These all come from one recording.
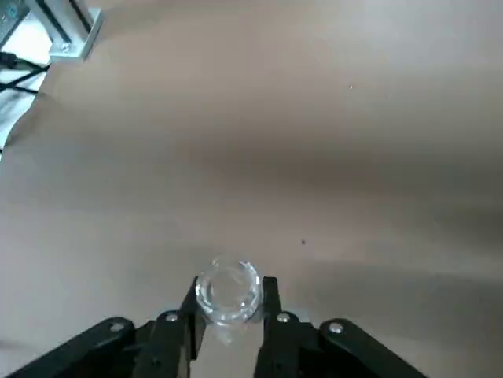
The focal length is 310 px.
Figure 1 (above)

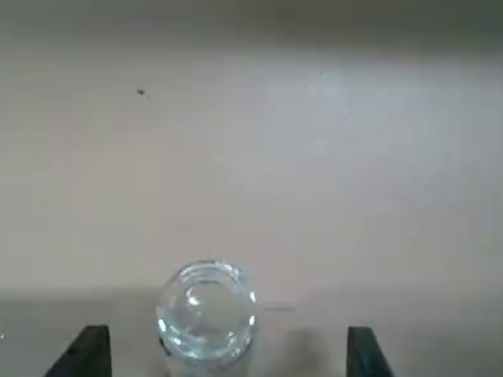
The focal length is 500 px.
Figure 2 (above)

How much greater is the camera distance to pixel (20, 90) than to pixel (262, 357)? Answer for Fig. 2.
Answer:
about 6.4 cm
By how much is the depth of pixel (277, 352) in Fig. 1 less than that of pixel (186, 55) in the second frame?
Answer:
18.4 cm
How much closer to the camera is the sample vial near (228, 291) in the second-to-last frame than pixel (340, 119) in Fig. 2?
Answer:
11.7 cm
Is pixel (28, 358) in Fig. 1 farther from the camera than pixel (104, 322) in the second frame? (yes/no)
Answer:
yes
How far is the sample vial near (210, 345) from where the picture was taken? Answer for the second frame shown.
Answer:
about 13.4 cm
